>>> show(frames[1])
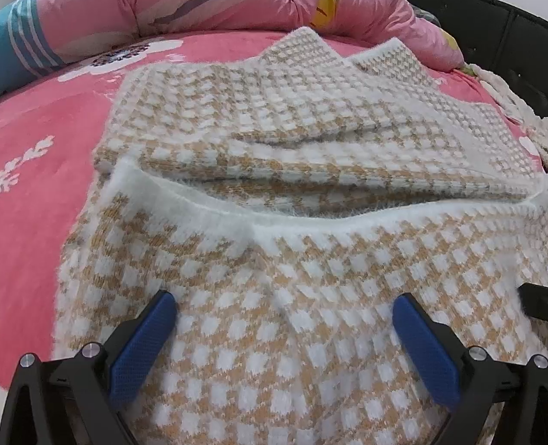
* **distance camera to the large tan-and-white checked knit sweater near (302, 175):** 7 inches.
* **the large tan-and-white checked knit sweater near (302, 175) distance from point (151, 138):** 5 inches.
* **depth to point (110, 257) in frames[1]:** 5 inches.
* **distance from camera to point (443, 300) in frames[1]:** 6 inches.
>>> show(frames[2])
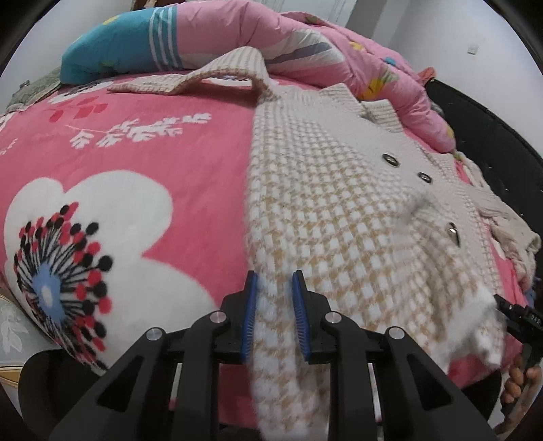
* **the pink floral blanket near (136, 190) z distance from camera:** 5 inches.
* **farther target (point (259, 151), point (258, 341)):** Point (259, 151).
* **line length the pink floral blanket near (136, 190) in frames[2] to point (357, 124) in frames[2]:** 15 inches.
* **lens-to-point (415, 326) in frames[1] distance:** 4 inches.
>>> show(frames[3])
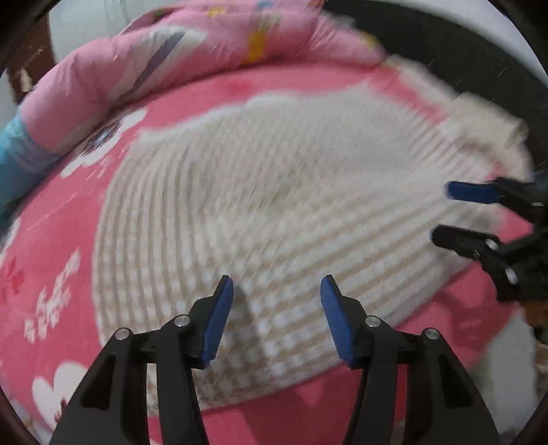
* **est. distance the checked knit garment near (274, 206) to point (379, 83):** 25 inches.
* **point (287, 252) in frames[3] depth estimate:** 7 inches.
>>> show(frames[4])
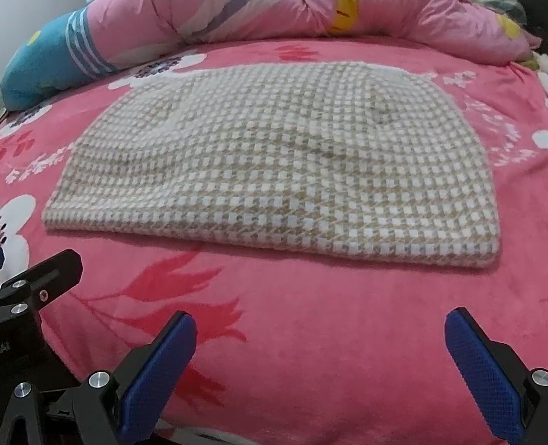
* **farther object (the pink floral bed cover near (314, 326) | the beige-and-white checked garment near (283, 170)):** The beige-and-white checked garment.
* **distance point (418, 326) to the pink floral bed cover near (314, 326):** 3 inches.
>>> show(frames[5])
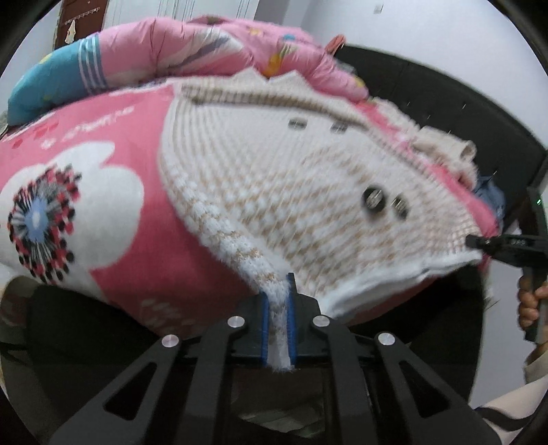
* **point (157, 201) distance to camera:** 6 inches.
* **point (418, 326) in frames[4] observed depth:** 8 inches.
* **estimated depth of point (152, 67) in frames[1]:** 10 inches.
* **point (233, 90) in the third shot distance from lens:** 16 inches.
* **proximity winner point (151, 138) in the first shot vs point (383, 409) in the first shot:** Point (383, 409) in the first shot.
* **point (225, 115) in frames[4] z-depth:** 13 inches.
